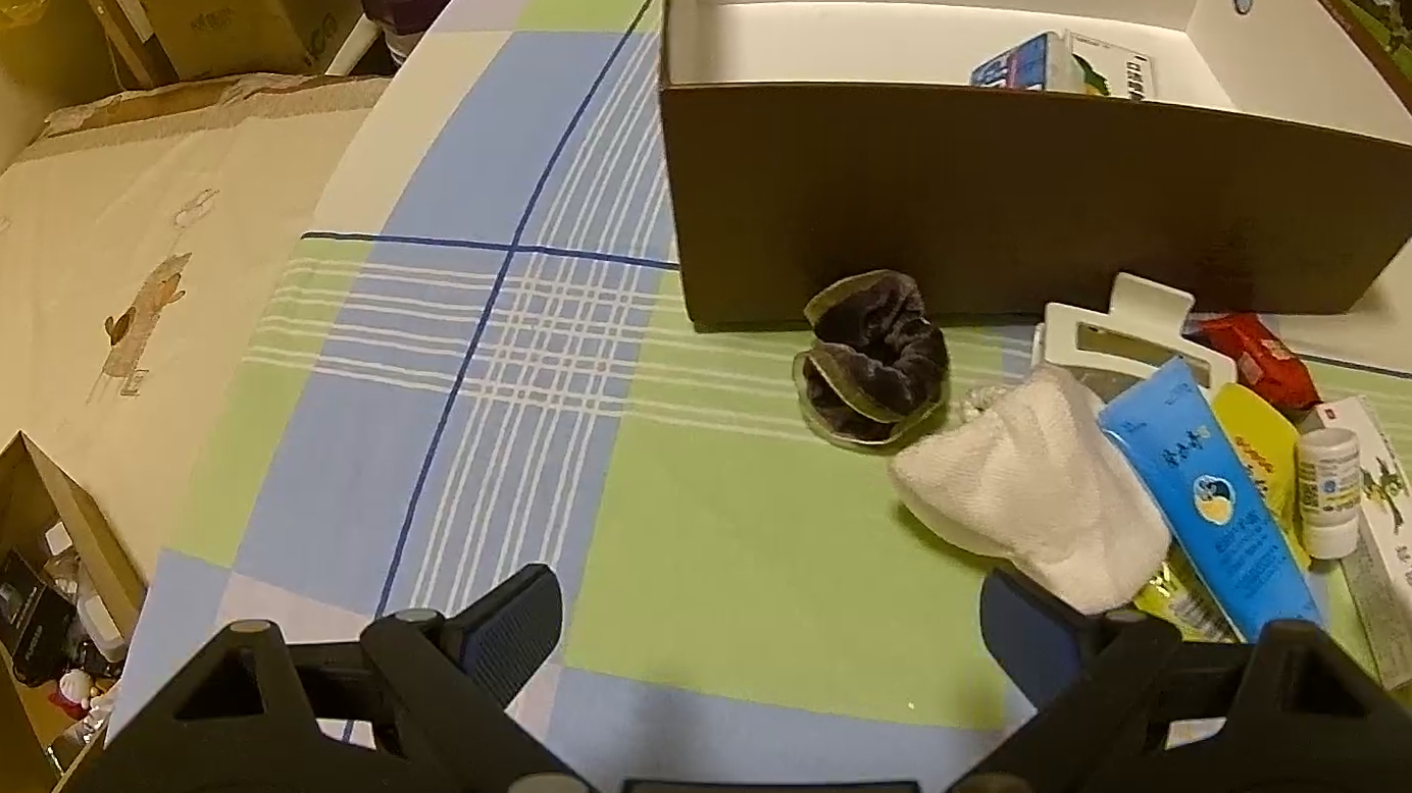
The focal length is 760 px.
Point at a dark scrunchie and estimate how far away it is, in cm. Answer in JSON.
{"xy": [874, 367], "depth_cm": 26.3}
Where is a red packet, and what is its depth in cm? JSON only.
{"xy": [1257, 357], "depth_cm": 28.4}
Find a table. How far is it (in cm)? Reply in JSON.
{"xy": [691, 520], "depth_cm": 26.9}
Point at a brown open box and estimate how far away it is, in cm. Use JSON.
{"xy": [997, 224], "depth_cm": 26.2}
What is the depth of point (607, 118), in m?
0.376
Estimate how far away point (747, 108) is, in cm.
21.3
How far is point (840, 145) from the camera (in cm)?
22.7
